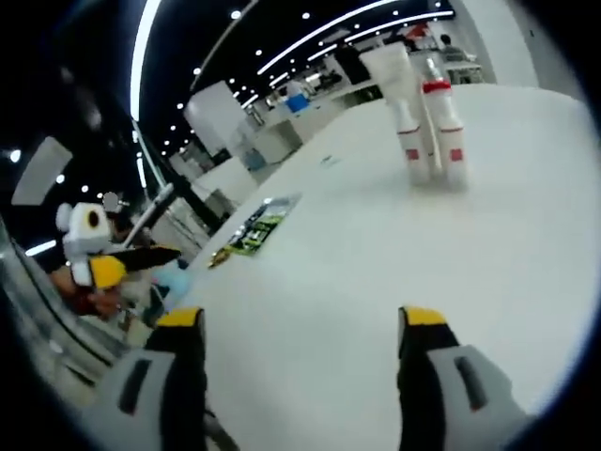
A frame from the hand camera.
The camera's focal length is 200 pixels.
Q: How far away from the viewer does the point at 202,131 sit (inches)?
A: 154.9 inches
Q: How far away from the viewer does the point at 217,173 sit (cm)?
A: 181.5 centimeters
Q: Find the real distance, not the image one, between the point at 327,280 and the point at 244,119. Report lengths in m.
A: 3.972 meters
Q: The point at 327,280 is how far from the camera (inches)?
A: 8.0 inches
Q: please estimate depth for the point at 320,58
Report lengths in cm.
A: 400.9 centimeters
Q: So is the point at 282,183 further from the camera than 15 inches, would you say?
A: Yes
